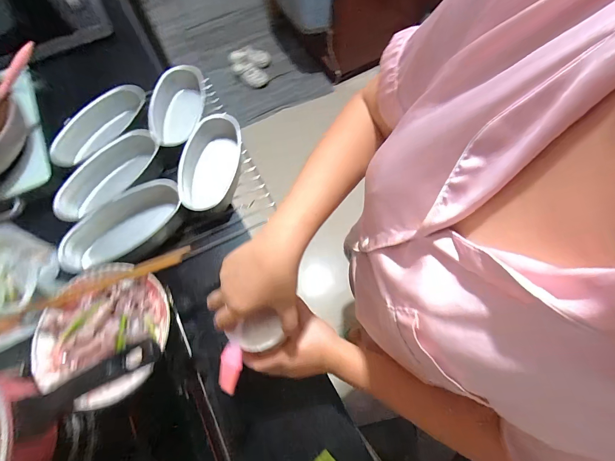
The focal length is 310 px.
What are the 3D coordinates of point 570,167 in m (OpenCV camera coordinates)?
(0.144, -0.034, 0.168)

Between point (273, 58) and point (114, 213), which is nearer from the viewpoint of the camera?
point (114, 213)

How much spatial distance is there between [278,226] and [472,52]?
226mm

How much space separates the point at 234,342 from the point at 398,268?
0.230 m

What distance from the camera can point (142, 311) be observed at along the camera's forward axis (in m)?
0.450

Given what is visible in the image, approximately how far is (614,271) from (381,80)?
0.266 m

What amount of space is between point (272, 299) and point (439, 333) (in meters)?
0.174

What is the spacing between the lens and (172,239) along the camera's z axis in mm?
595

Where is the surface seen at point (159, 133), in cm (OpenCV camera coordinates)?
(-30.9, -20.2, 63.9)

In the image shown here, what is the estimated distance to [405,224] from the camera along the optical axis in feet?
0.870

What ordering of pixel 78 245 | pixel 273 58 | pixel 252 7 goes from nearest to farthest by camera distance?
pixel 78 245, pixel 273 58, pixel 252 7

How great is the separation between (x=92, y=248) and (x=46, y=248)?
9.5 cm

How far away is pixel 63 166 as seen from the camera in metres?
0.618

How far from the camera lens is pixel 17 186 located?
61.0 centimetres

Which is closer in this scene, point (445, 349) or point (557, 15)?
point (557, 15)

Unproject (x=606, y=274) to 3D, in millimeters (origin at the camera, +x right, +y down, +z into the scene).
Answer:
(146, 22, 150)

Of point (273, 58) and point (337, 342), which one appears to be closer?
point (337, 342)

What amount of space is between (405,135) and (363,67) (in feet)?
5.823

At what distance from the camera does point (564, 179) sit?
6.72 inches

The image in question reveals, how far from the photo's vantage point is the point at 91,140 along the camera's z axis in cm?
65.3

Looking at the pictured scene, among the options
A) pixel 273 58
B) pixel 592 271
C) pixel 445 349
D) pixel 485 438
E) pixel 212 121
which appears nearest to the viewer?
pixel 592 271

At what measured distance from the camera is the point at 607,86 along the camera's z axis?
0.149 metres

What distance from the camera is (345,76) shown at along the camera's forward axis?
179.3 cm
